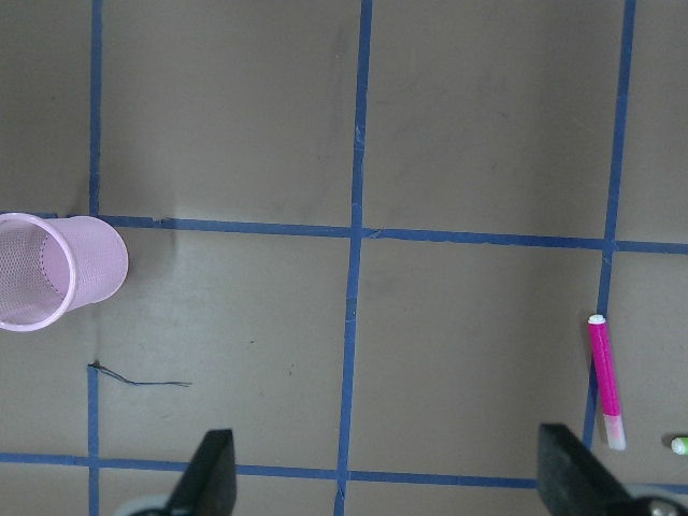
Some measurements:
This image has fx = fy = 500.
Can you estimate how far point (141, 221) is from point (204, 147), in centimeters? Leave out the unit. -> 9.2
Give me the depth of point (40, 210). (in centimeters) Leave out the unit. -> 46.9
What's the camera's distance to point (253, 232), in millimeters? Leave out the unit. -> 471
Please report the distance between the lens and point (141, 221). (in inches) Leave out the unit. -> 18.5
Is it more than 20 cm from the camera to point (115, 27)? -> yes
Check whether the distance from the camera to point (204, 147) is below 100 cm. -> yes
